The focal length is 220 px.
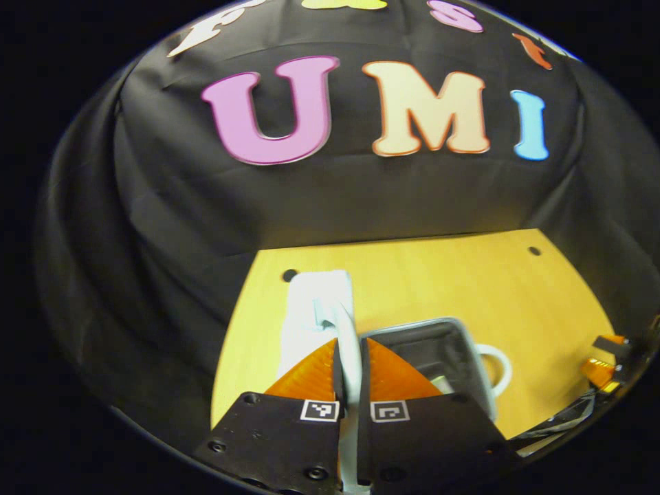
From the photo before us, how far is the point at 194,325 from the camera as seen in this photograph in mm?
742

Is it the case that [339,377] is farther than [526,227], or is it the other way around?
[526,227]

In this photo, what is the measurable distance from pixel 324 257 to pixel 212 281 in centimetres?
46.3

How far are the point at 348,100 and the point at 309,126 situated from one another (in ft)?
0.358

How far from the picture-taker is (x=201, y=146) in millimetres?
428

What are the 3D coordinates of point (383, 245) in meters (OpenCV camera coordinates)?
(0.174, -0.009, 0.705)

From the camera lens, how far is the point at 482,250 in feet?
1.989

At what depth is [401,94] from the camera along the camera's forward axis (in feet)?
1.142

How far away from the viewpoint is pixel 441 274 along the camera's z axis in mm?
562

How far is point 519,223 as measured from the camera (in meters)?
0.609

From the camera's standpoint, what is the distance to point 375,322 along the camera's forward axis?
1.566 ft

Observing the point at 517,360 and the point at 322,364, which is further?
the point at 517,360

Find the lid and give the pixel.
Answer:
(314, 306)

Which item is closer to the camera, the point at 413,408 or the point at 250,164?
the point at 413,408

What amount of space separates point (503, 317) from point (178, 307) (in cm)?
106.7

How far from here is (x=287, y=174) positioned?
51.9cm

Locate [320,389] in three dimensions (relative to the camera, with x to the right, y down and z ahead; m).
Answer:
(-0.006, 0.066, 0.073)

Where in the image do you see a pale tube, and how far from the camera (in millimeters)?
(439, 381), 313 millimeters

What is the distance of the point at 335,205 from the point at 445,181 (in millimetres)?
317
